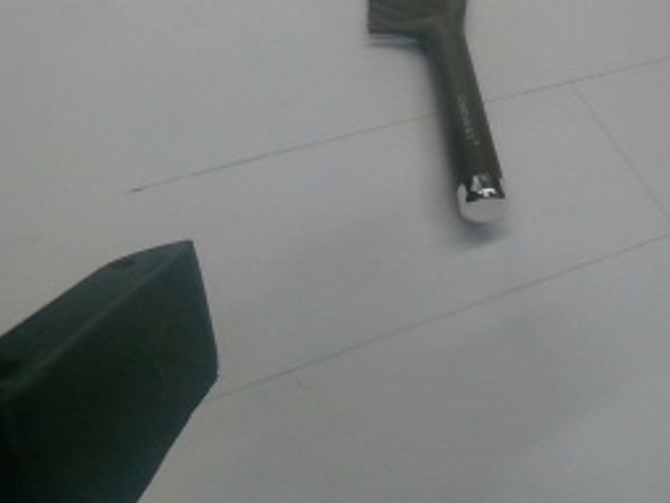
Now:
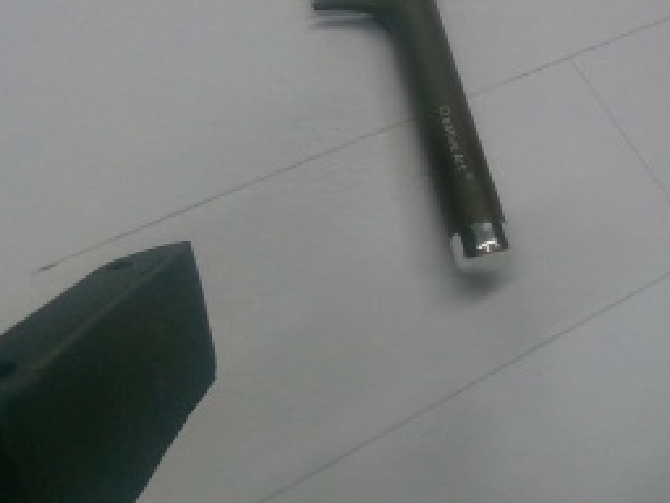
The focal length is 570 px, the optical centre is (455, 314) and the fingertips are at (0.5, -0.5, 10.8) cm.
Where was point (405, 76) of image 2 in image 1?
[435, 84]
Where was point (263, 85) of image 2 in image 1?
[322, 82]
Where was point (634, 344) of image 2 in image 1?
[608, 295]
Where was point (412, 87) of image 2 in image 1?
[439, 87]
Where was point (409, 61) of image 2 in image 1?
[438, 71]
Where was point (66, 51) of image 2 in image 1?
[174, 47]
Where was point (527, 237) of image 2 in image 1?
[521, 204]
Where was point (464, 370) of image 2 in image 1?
[458, 297]
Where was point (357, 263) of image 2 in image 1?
[379, 209]
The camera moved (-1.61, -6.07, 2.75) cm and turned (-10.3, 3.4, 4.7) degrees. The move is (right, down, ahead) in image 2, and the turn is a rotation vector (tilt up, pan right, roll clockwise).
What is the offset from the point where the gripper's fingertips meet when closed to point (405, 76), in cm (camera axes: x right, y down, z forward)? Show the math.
Match in image 1: (435, 84)
Lens distortion: small
With the camera's turn undone = (435, 84) rotated by (10.3, -3.4, -4.7) degrees = (372, -43)
Parallax in y = -43 - 76 = -119 px
Pixels from centre = -43 - 314 = -357 px
Depth = (focal length · move down - pixels from centre · move ahead) / parallax = (570 · (-6.07) - (-357) · 2.75) / (-119) = (-3459.9 - (-981.75)) / (-119) = -2478.15 / (-119) = 20.8 cm
Right of the camera = (x - centre x) · depth / focal length = (405 - 455) · 20.8 / 570 = -1.8 cm
Down from the camera = (y - centre y) · depth / focal length = (76 - 314) · 20.8 / 570 = -8.7 cm
Offset = (right, down, depth) - fingertips = (-1.8, -8.7, 20.8) - (0.5, -0.5, 10.8) = (-2.3, -8.2, 10.0) cm
Between the fingers? no
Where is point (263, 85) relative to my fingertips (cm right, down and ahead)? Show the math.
Match in image 1: (322, 82)
Lens distortion: small
With the camera's turn undone = (322, 82) rotated by (10.3, -3.4, -4.7) degrees = (246, -39)
Parallax in y = -39 - 85 = -124 px
Pixels from centre = -39 - 314 = -353 px
Depth = (focal length · move down - pixels from centre · move ahead) / parallax = (570 · (-6.07) - (-353) · 2.75) / (-124) = (-3459.9 - (-970.75)) / (-124) = -2489.15 / (-124) = 20.1 cm
Right of the camera = (x - centre x) · depth / focal length = (263 - 455) · 20.1 / 570 = -6.8 cm
Down from the camera = (y - centre y) · depth / focal length = (85 - 314) · 20.1 / 570 = -8.1 cm
Offset = (right, down, depth) - fingertips = (-6.8, -8.1, 20.1) - (0.5, -0.5, 10.8) = (-7.3, -7.6, 9.3) cm
Between the fingers? no
